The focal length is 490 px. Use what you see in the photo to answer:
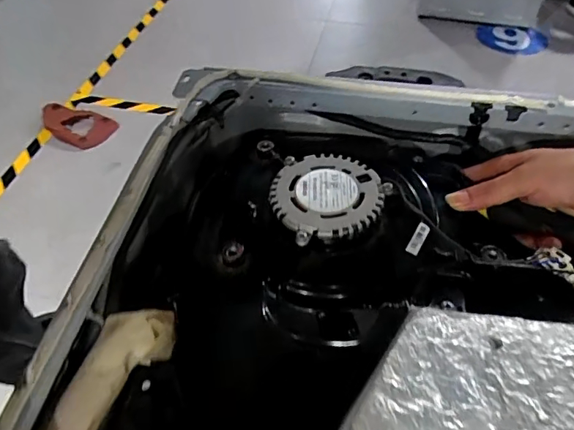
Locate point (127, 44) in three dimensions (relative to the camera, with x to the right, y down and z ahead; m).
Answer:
(-0.664, -0.713, 2.029)

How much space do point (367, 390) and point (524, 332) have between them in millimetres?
93

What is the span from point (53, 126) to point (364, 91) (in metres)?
1.358

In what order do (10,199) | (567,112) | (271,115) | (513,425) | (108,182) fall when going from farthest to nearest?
(108,182) > (10,199) > (271,115) > (567,112) > (513,425)

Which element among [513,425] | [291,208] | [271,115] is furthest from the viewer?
[271,115]

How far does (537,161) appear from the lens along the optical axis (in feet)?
1.175

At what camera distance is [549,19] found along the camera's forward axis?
6.225 ft

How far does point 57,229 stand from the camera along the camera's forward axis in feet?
4.963

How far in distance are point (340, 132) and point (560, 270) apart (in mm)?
228

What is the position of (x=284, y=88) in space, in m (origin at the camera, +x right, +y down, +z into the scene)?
(-0.002, -0.109, 0.423)

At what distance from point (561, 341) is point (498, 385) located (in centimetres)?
4.5

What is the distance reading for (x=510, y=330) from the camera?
0.267m

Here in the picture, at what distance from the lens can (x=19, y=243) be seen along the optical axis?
144.8cm

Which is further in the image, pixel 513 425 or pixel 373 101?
pixel 373 101

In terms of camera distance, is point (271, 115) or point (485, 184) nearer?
point (485, 184)

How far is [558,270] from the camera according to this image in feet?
1.079

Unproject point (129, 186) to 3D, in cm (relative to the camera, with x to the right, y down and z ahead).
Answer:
(-10.8, -2.0, 33.3)

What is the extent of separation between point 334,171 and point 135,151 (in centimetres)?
139.5

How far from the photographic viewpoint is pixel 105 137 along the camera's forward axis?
1.611m

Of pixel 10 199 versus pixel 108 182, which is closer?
pixel 10 199

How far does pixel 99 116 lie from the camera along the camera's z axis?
163.3cm

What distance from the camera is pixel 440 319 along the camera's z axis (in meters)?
0.275

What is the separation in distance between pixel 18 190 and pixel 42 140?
0.601 ft
